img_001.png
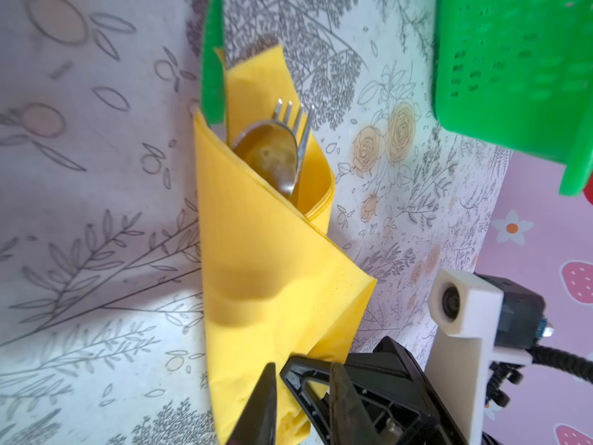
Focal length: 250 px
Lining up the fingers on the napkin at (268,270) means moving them 0.014 m left and 0.029 m up.
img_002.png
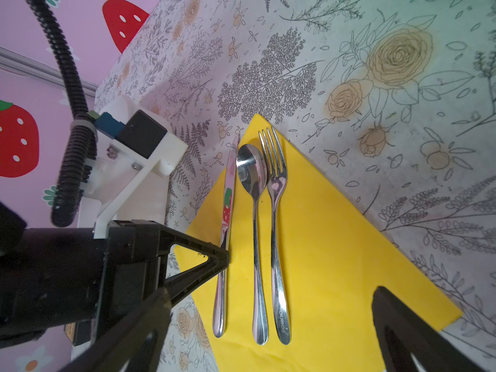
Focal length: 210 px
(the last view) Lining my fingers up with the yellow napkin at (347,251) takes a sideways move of 0.055 m right.
